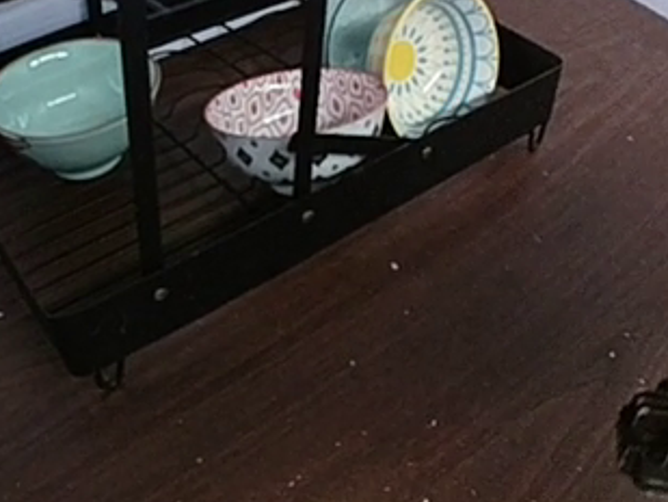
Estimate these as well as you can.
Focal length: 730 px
Operator: Say whether the spot at 413,87 is located less than 40cm from the camera that shot this.
Robot: No
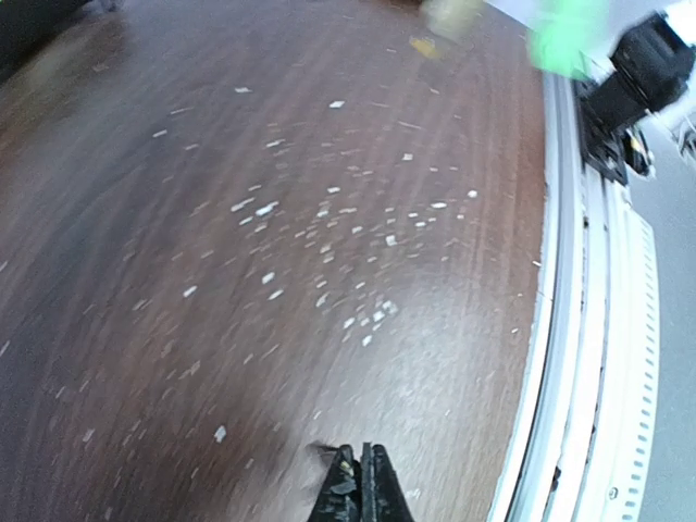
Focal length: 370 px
Operator: Say whether the spot at 150,400 is located less than 10cm from the camera that shot this.
Robot: No
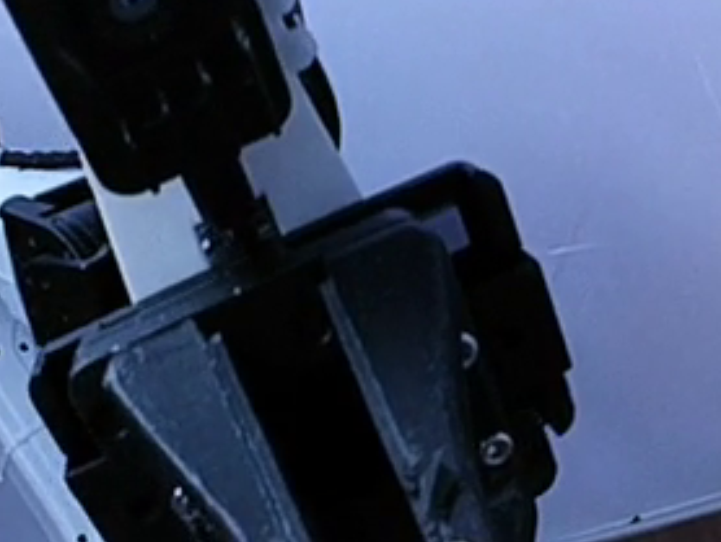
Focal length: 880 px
Operator: Say whether the spot at 118,335 is located less than 11cm from the camera that shot this.
Robot: No
